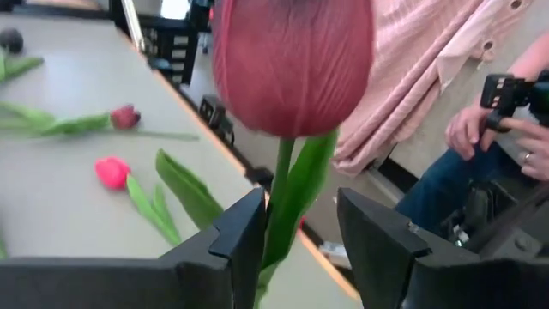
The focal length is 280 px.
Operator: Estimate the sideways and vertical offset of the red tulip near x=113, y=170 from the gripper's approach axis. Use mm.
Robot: 218 mm left / 80 mm down.
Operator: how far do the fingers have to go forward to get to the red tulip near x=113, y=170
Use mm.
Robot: About 227 mm.
